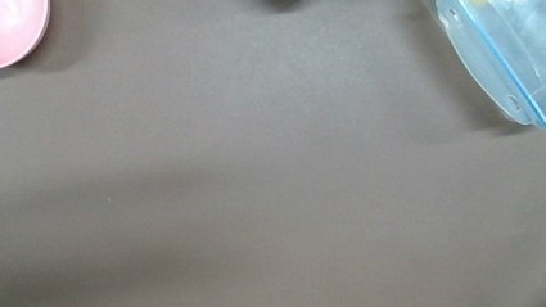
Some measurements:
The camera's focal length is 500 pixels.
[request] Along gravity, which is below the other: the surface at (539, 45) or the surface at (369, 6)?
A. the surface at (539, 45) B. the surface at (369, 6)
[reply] B
